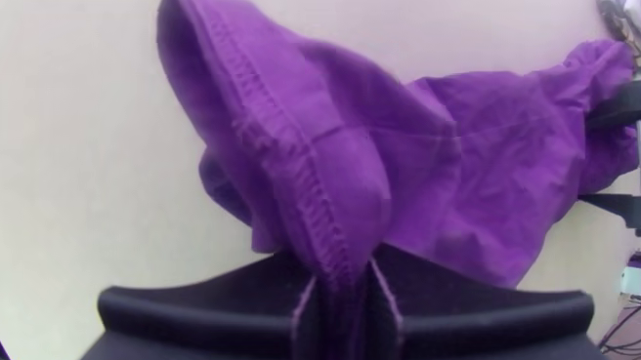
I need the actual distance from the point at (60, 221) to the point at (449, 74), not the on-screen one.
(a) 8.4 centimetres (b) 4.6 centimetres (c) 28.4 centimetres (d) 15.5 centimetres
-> c
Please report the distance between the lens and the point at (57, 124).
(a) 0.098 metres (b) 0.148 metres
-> b
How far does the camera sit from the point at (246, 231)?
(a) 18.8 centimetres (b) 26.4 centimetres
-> a
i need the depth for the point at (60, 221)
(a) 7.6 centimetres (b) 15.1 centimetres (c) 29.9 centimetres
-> b
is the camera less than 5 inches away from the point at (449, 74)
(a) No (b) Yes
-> a
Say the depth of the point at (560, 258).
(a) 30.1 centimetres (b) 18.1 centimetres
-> a
